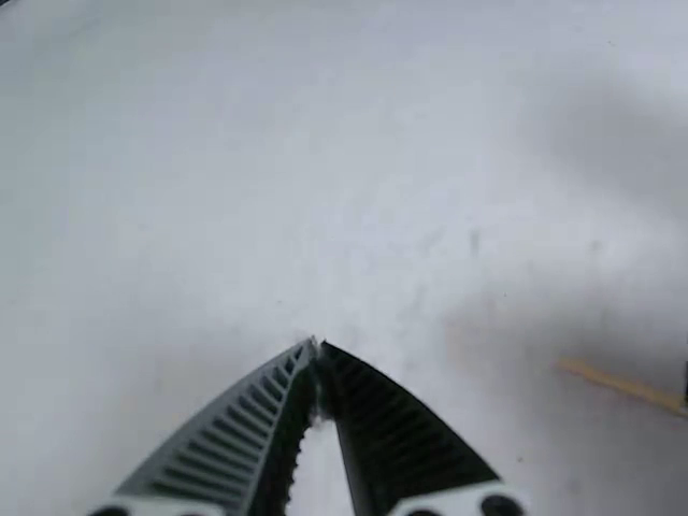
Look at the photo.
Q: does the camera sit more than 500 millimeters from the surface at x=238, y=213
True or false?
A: false
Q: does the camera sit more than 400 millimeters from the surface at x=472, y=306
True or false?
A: false
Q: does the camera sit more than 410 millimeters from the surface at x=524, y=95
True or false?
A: false
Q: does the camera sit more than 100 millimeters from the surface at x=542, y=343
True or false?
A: true
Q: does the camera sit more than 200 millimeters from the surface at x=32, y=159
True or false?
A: true
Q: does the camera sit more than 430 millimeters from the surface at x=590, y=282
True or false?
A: false
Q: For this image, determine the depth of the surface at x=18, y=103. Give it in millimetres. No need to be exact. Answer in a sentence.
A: The surface at x=18, y=103 lies at roughly 366 millimeters from the camera.
